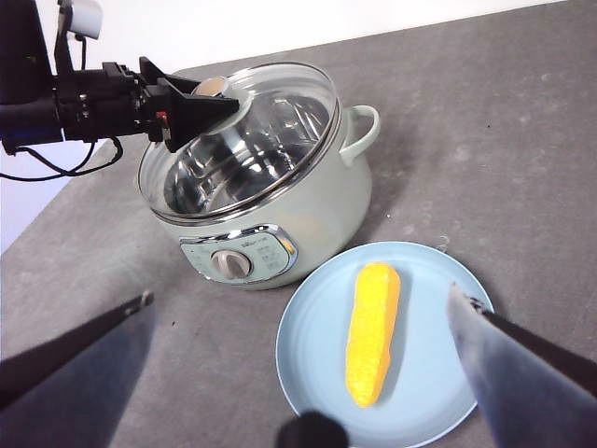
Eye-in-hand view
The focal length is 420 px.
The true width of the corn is 4 centimeters.
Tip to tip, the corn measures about 13 centimeters.
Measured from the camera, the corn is 36 centimeters away.
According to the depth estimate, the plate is 40 centimeters from the camera.
